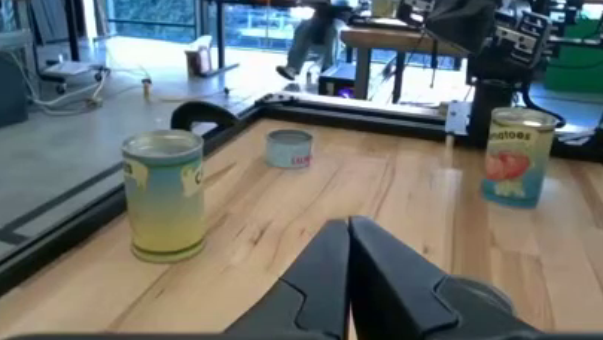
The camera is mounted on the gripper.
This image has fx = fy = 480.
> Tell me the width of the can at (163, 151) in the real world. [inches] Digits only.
2.5
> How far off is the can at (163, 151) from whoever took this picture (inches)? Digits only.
15.6
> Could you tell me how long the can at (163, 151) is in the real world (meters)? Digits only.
0.112
